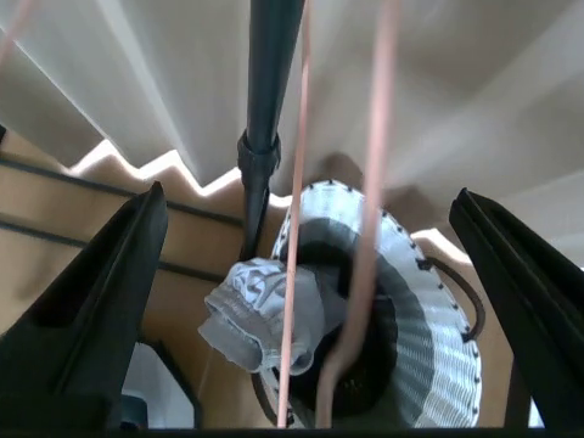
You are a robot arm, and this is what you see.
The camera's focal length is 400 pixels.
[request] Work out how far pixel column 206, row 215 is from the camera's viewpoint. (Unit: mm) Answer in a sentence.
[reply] The camera sees pixel column 206, row 215 at a depth of 1096 mm.
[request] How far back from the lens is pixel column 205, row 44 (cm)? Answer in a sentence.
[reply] In camera coordinates, pixel column 205, row 44 has a depth of 46.4 cm.
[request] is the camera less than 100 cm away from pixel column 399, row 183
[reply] Yes.
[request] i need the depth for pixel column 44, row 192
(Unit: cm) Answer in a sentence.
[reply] Pixel column 44, row 192 is at a depth of 106.0 cm.
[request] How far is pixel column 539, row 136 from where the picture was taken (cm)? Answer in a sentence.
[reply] Pixel column 539, row 136 sits 46.9 cm from the camera.
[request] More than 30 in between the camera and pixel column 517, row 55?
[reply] No.
